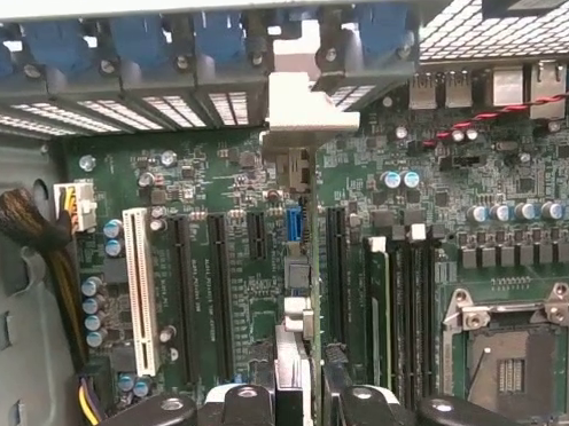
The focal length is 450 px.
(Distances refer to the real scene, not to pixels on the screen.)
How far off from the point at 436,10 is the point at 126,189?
0.167 metres

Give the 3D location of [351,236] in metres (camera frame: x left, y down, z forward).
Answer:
(-0.035, 0.012, 0.239)

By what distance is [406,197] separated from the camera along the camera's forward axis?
0.789 feet

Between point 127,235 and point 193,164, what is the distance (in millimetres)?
49

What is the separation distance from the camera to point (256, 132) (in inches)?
9.20

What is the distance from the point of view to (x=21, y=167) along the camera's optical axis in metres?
0.196

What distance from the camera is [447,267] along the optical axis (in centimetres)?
24.4

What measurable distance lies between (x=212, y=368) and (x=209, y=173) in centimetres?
10.4

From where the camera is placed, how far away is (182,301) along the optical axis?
23.1 cm

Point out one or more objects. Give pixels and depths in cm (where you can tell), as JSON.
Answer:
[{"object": "motherboard", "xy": [203, 176], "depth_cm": 23.3}, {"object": "gpu", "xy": [293, 292]}]

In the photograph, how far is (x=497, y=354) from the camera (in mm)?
248

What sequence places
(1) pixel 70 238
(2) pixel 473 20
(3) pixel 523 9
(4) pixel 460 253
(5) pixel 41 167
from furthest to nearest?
(4) pixel 460 253 > (5) pixel 41 167 > (1) pixel 70 238 > (2) pixel 473 20 > (3) pixel 523 9

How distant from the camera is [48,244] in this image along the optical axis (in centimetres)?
17.2

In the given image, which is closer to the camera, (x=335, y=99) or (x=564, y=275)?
(x=335, y=99)

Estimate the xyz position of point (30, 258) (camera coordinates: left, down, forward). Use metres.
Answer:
(0.106, 0.019, 0.184)

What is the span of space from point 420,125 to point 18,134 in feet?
0.617

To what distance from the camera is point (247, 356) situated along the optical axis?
24.0cm

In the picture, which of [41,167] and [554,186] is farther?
[554,186]
